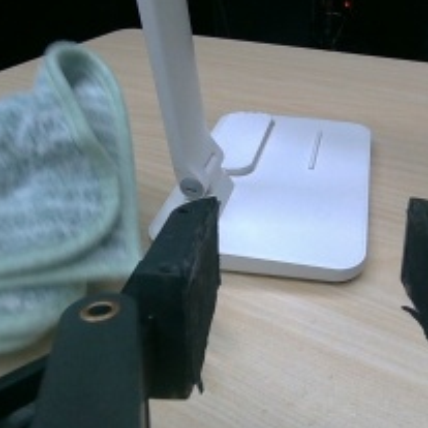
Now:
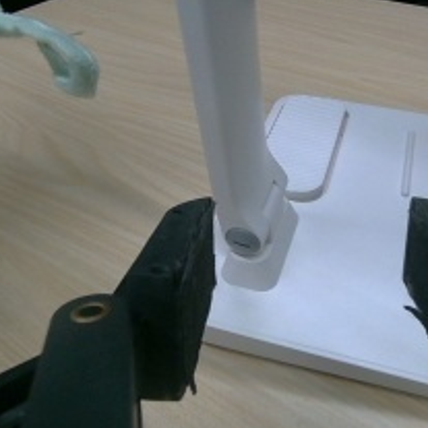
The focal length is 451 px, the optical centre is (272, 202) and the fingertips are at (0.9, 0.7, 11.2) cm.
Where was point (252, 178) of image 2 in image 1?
[194, 142]
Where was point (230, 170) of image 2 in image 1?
[182, 141]
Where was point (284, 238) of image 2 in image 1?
[223, 195]
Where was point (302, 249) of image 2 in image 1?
[238, 203]
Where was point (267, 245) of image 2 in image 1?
[209, 193]
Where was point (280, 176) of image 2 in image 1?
[218, 151]
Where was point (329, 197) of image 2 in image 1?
[257, 173]
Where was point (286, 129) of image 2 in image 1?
[226, 132]
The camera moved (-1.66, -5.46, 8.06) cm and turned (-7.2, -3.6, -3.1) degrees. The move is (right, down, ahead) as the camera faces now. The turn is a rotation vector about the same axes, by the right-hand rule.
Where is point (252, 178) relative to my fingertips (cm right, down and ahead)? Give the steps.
Match in image 1: (194, 142)
Lens distortion: small
With the camera's turn undone = (194, 142) rotated by (7.2, 3.6, 3.1) degrees = (226, 80)
Shift in y = 80 − 178 = -98 px
Pixels from centre = 80 − 202 = -122 px
Depth = (focal length × move down − pixels from centre × move ahead) ÷ shift = (451 × (-5.46) − (-122) × 8.06) ÷ (-98) = (-2462.46 − (-983.32)) ÷ (-98) = -1479.14 ÷ (-98) = 15.1 cm
Right of the camera = (x − centre x) × depth ÷ focal length = (252 − 272) × 15.1 ÷ 451 = -0.7 cm
Down from the camera = (y − centre y) × depth ÷ focal length = (178 − 202) × 15.1 ÷ 451 = -0.8 cm
Offset = (right, down, depth) − fingertips = (-0.7, -0.8, 15.1) − (0.9, 0.7, 11.2) = (-1.6, -1.5, 3.9) cm
Would closing now pinch that exact spot? no
